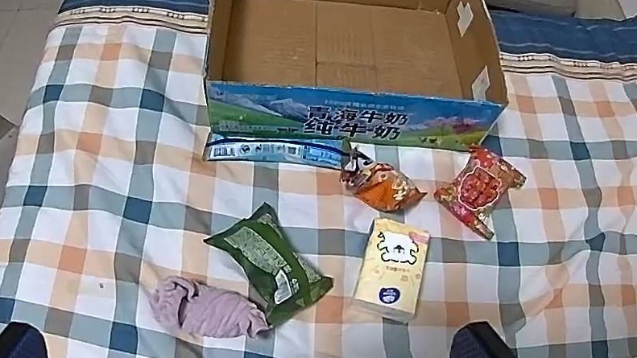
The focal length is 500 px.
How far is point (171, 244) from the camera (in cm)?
51.5
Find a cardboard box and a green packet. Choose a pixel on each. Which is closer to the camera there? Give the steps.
Cardboard box: at (360, 42), depth ~ 64.3 cm
Green packet: at (288, 285), depth ~ 45.7 cm
Compare the depths: 45.7 < 64.3
Answer: green packet
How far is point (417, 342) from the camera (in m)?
0.471
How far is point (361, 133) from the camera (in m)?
0.554
